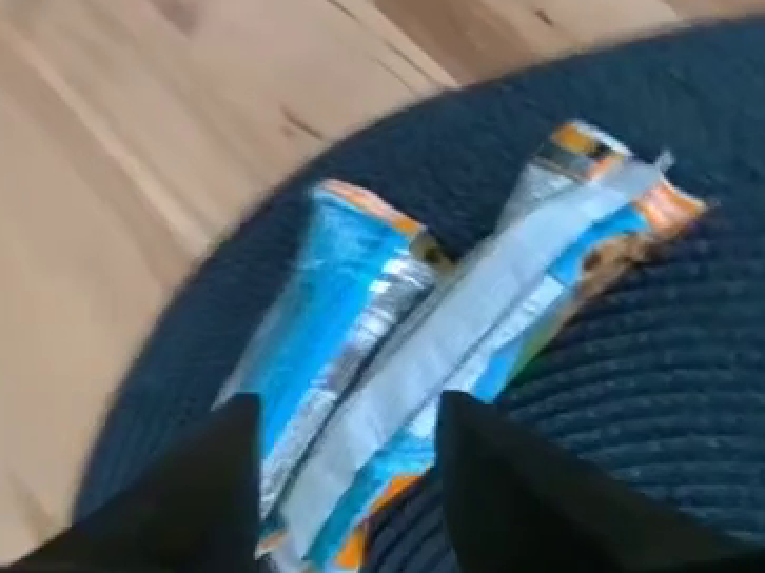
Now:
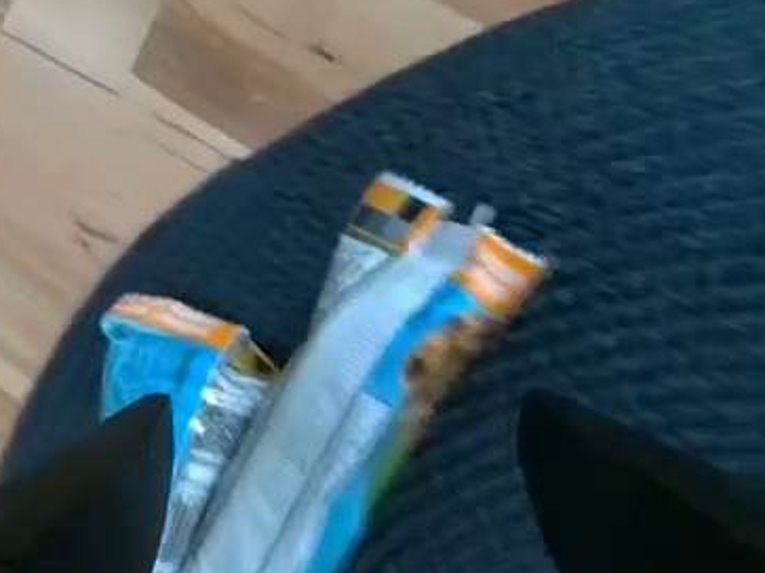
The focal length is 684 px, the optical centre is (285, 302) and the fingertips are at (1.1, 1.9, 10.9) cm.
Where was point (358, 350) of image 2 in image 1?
[545, 243]
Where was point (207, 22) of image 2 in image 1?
out of view
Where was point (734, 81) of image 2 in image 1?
out of view
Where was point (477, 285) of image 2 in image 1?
[649, 213]
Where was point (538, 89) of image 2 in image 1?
[721, 78]
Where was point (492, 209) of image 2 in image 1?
[672, 158]
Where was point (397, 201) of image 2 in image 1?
[585, 143]
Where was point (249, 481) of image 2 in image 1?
[425, 334]
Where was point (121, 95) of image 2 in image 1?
[356, 18]
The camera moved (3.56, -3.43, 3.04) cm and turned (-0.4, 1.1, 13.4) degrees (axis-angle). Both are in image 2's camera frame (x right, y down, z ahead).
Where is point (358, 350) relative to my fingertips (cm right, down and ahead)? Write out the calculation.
Match in image 1: (545, 243)
Lens distortion: small
Without the rotation = (545, 243) rotated by (0.4, -1.1, -13.4) degrees = (509, 182)
Shift in y = 182 - 350 = -168 px
Pixels from centre = 182 - 302 = -120 px
Depth = (focal length * move down - pixels from centre * move ahead) / shift = (684 * (-3.43) - (-120) * 3.04) / (-168) = (-2346.12 - (-364.8)) / (-168) = -1981.32 / (-168) = 11.8 cm
Right of the camera = (x - centre x) * depth / focal length = (358 - 285) * 11.8 / 684 = 1.3 cm
Down from the camera = (y - centre y) * depth / focal length = (350 - 302) * 11.8 / 684 = 0.8 cm
Offset = (right, down, depth) - fingertips = (1.3, 0.8, 11.8) - (1.1, 1.9, 10.9) = (0.2, -1.1, 0.9) cm
Between the fingers? maybe
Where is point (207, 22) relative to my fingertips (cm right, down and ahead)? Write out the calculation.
Match in image 1: out of view, so can't triangulate
Estimated depth: about 15.1 cm
Right of the camera = (x - centre x) * depth / focal length = (207 - 285) * 15.1 / 684 = -1.7 cm
Down from the camera = (y - centre y) * depth / focal length = (22 - 302) * 15.1 / 684 = -6.2 cm
Offset = (right, down, depth) - fingertips = (-1.7, -6.2, 15.1) - (1.1, 1.9, 10.9) = (-2.8, -8.1, 4.2) cm
Between the fingers? no
